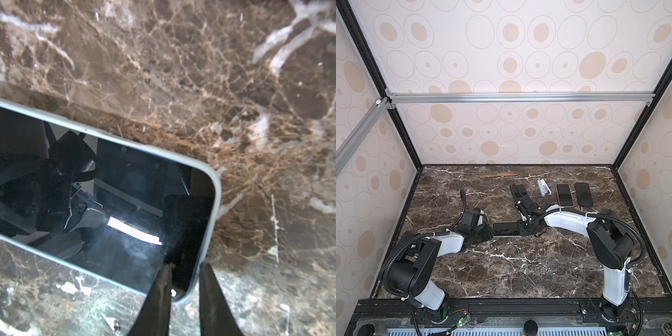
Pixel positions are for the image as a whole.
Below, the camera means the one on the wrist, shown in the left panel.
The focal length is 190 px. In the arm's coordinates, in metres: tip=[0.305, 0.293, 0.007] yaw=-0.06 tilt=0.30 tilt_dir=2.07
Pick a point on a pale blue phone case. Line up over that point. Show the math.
Pale blue phone case: pixel (90, 130)
Where the gripper would land: (185, 267)
Error right in the picture ~ -0.047 m
Error up in the picture ~ 0.066 m
Picture right, in the arm's axes = (cos(yaw), sin(yaw)) = (cos(-0.06), sin(-0.06)) = (0.998, -0.060)
Picture up, in the arm's axes = (-sin(yaw), cos(yaw)) = (0.060, 0.998)
Move = error right * picture right + error up * picture up = -0.047 * (0.998, -0.060) + 0.066 * (0.060, 0.998) = (-0.043, 0.069) m
Target = tip + move = (0.305, 0.293) + (-0.043, 0.069) = (0.262, 0.362) m
Distance to move = sqrt((-0.043)**2 + 0.069**2) = 0.081 m
Lined up before the move (within 0.02 m)? 0.081 >= 0.02, so no
